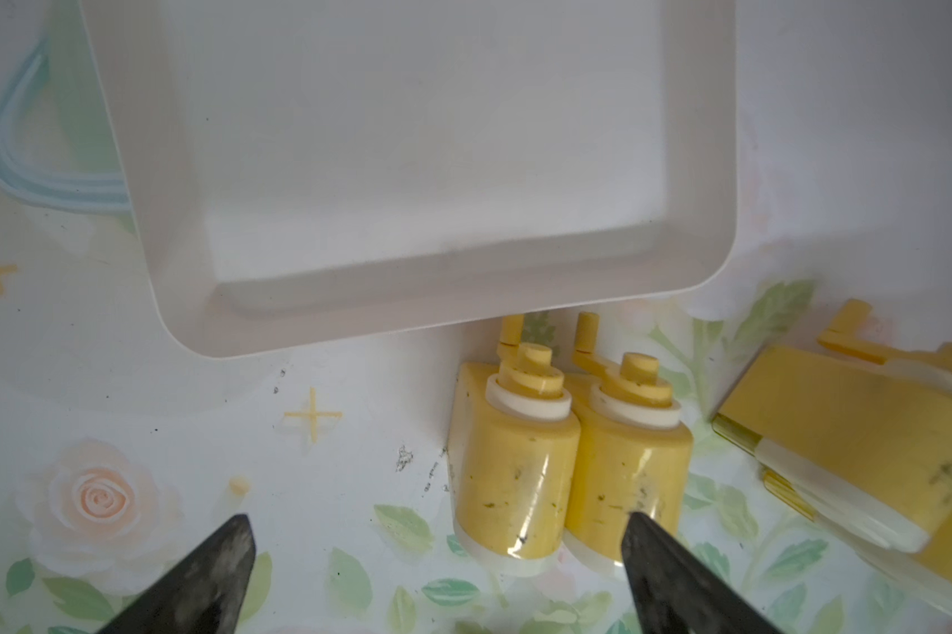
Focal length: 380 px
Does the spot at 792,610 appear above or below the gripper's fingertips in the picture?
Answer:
below
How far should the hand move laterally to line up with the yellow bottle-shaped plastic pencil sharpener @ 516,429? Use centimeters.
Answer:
2.8 centimeters to the right
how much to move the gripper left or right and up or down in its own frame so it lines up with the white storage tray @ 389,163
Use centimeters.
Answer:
2.9 centimeters to the left, 6.9 centimeters up
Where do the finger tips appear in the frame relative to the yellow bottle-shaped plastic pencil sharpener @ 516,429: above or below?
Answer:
below
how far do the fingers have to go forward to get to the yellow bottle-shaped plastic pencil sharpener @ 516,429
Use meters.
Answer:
~0.051 meters
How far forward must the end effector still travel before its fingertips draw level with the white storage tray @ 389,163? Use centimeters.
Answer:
~15.3 centimeters
